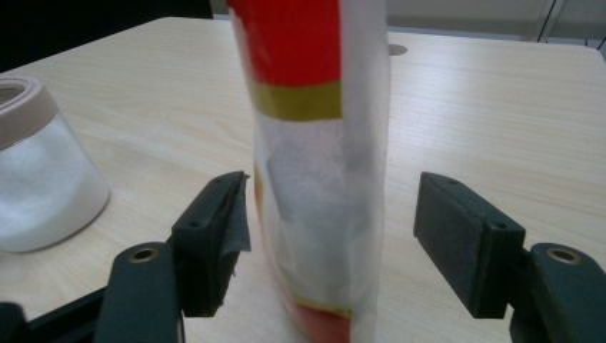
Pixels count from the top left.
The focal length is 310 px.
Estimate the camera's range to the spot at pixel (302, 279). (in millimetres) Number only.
96
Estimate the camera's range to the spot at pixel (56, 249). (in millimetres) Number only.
210
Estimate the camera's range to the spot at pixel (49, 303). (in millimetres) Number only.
180
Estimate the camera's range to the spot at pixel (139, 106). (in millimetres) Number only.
367
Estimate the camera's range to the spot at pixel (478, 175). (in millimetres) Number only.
232
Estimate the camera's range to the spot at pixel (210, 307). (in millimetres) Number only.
72
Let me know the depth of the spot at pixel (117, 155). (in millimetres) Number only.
294
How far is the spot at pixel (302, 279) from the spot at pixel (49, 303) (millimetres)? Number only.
175
